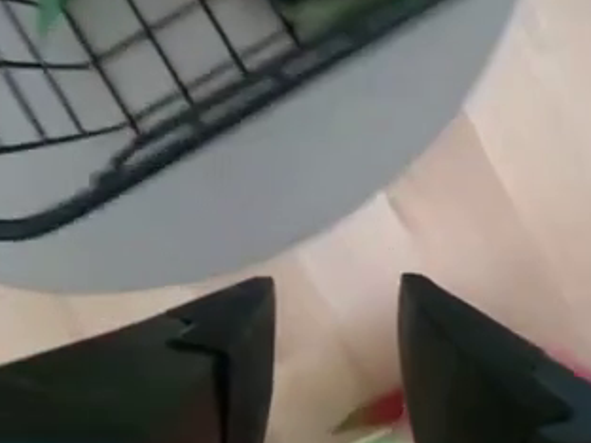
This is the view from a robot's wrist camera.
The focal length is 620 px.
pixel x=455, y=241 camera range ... 10.8 inches
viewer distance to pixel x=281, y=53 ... 10.2 inches
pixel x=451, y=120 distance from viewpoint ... 10.6 inches
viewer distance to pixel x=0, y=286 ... 10.1 inches
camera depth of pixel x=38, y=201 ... 10.0 inches
